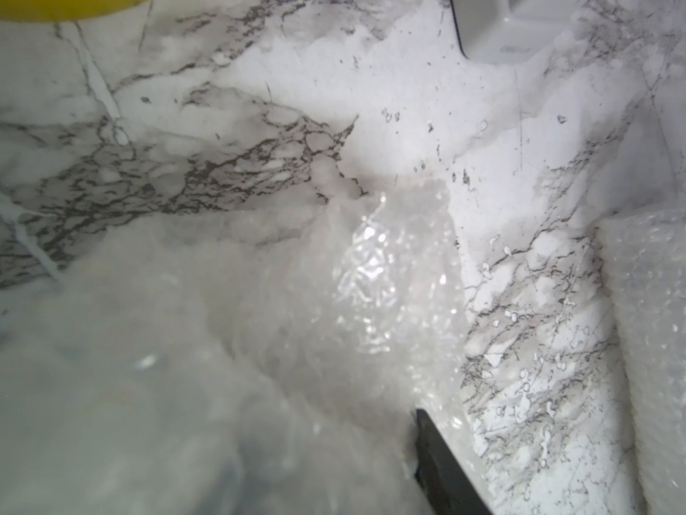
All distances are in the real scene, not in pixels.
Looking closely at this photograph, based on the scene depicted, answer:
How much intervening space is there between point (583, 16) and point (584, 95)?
0.145ft

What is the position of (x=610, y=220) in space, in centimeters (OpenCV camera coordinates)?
(15.4, -2.0, 17.4)

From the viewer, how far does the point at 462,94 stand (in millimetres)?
150

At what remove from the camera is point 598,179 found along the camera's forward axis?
19.1 cm

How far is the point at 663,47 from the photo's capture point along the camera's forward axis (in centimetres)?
21.6

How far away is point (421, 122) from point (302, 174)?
0.07 m

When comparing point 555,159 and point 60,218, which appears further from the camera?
point 555,159

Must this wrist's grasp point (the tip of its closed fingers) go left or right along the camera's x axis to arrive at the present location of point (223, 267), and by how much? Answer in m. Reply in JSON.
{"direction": "left", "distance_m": 0.041}

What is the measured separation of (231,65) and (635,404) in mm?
281

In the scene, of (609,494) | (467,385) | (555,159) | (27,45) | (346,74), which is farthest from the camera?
(609,494)

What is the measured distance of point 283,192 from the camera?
117mm

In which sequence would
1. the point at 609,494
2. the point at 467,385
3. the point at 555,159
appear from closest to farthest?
the point at 467,385, the point at 555,159, the point at 609,494

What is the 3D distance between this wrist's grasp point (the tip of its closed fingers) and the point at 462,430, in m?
0.09

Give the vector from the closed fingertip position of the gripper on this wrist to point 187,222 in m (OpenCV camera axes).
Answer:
(-0.054, -0.064, 0.009)

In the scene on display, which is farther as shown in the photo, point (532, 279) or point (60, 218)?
point (532, 279)

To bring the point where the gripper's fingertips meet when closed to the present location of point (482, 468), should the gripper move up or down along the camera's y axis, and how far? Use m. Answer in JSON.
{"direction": "down", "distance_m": 0.054}

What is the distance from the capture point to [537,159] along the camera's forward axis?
0.17 metres

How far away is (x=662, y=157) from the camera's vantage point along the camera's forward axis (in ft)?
0.71

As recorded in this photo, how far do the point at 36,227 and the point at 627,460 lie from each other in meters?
0.35

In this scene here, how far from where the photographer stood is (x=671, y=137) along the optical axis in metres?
0.22

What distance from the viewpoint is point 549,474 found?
6.92 inches

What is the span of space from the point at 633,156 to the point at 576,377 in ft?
0.48

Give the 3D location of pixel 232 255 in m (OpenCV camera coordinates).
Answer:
(-0.042, 0.000, 0.107)

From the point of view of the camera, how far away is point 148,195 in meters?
0.10

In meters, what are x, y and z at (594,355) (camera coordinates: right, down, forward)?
(0.160, 0.058, 0.190)

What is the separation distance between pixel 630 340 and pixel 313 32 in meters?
0.23

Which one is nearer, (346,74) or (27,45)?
(27,45)
